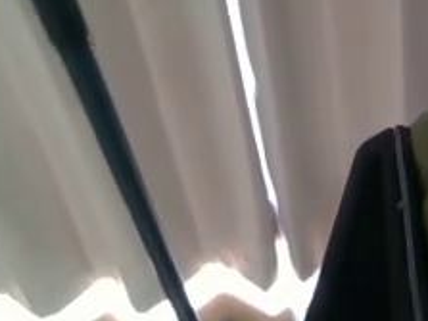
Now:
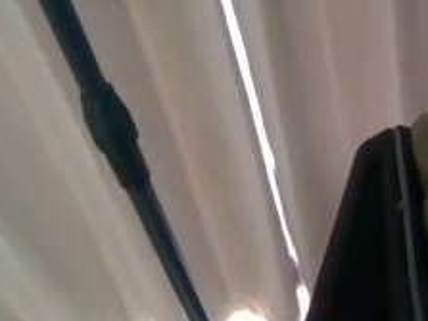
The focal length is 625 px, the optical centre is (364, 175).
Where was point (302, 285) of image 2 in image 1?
[281, 238]
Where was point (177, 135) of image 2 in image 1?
[146, 50]
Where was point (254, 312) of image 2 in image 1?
[227, 264]
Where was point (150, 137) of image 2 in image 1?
[115, 49]
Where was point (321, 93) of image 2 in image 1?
[309, 9]
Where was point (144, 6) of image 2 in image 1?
out of view
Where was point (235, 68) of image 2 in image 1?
out of view
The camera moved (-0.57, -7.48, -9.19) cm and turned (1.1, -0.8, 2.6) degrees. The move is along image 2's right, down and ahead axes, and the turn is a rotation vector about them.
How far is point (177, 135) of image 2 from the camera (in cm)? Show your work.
Same point in image 1: (146, 50)
Lens distortion: small
Without the rotation = (146, 50) rotated by (-1.1, 0.8, -2.6) degrees = (151, 73)
Shift in y = 73 - 135 = -62 px
Pixels from centre = 73 - 175 = -102 px
Depth = (focal length · move down - pixels from centre · move ahead) / shift = (625 · (-7.48) - (-102) · (-9.19)) / (-62) = (-4675 - 937.38) / (-62) = -5612.38 / (-62) = 90.5 cm
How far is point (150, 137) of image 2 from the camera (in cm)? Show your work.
Same point in image 1: (115, 49)
Lens distortion: small
Without the rotation = (115, 49) rotated by (-1.1, 0.8, -2.6) degrees = (121, 73)
Shift in y = 73 - 137 = -64 px
Pixels from centre = 73 - 175 = -102 px
Depth = (focal length · move down - pixels from centre · move ahead) / shift = (625 · (-7.48) - (-102) · (-9.19)) / (-64) = (-4675 - 937.38) / (-64) = -5612.38 / (-64) = 87.7 cm
